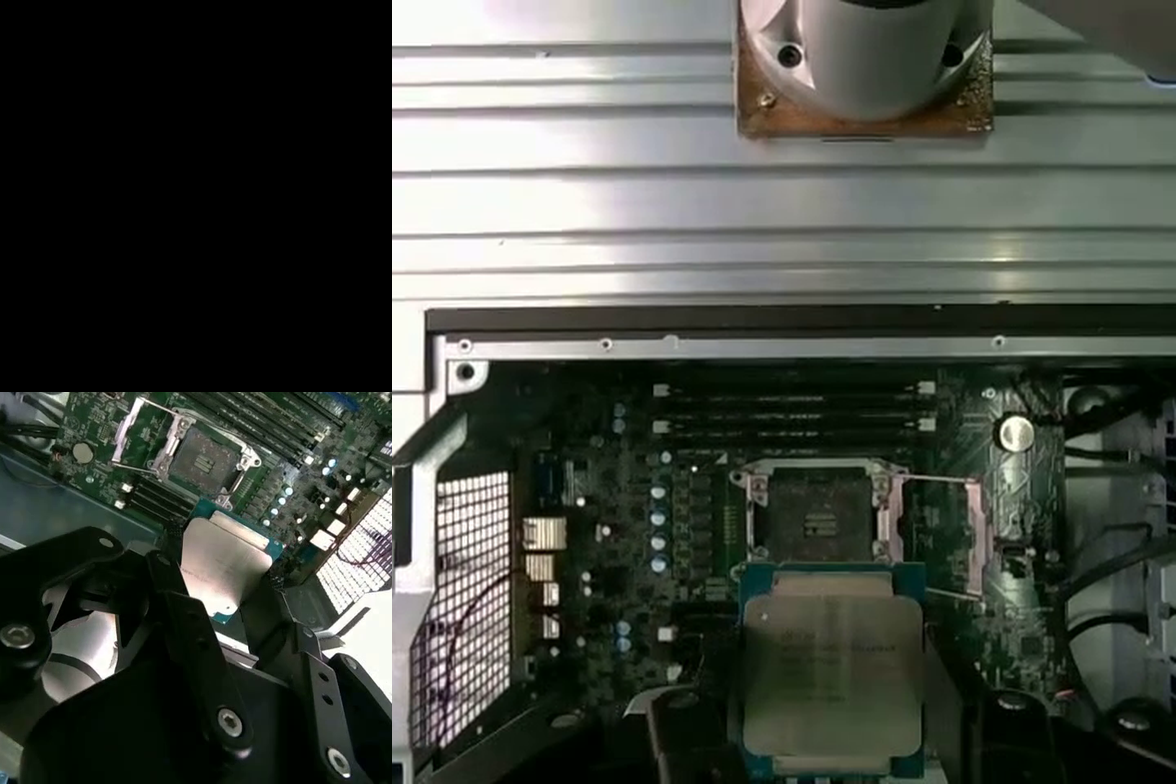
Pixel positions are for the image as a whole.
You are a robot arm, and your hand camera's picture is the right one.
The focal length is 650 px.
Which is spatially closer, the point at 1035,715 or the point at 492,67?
the point at 1035,715

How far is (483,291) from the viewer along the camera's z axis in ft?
1.319

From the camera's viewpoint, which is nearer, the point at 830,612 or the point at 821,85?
the point at 830,612

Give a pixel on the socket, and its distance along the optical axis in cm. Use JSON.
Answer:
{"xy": [821, 506], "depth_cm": 37.0}

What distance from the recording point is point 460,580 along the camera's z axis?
0.927ft

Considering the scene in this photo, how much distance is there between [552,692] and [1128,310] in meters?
0.342

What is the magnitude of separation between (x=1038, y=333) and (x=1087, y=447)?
197 millimetres

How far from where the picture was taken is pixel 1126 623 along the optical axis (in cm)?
37.6

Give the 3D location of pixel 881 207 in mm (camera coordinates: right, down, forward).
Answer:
(60, -114, 403)

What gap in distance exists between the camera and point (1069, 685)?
1.197 feet

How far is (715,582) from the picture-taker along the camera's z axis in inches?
14.58

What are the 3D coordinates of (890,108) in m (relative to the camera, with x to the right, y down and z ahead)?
(0.063, -0.166, 0.379)

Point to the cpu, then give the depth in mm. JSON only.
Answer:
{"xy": [830, 678], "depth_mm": 151}

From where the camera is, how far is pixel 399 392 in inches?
9.00

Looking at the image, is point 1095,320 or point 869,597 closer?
point 869,597

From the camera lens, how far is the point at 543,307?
8.98 inches

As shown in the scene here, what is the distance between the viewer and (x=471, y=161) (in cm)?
40.6

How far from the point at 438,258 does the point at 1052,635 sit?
434mm

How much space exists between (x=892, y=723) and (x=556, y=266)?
1.114ft
